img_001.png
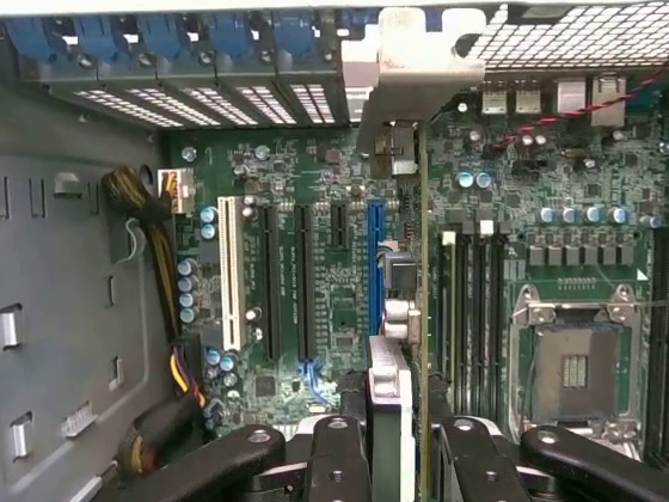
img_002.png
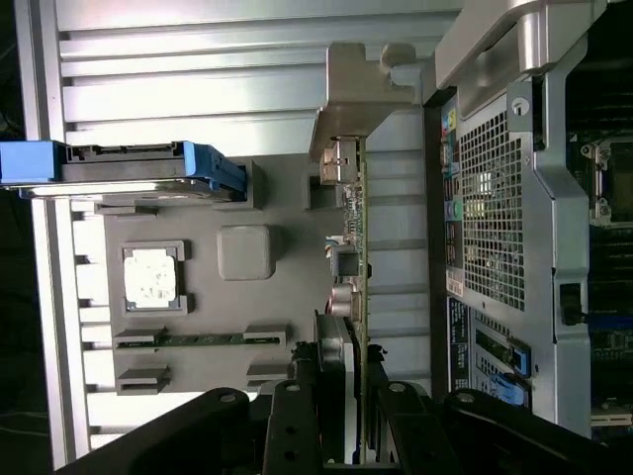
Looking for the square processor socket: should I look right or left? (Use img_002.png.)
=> left
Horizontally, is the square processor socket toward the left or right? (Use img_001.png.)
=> right
